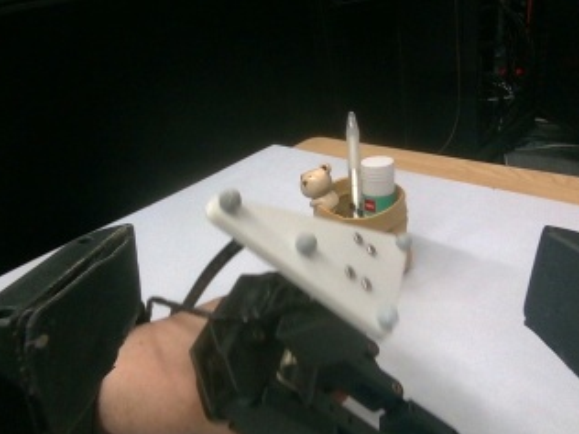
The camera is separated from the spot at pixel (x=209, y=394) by 14.7 centimeters.
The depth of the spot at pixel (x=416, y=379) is 25.7 centimeters.
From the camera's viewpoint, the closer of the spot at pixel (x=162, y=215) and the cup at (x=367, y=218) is the cup at (x=367, y=218).
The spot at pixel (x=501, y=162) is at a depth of 176.5 centimeters.
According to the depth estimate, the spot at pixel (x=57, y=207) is 100.7 centimeters from the camera.
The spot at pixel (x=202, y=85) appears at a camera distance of 117.8 centimeters.
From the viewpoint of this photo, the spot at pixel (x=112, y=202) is 108.1 centimeters away.
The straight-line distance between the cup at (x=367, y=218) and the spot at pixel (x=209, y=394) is 18.5 centimeters.
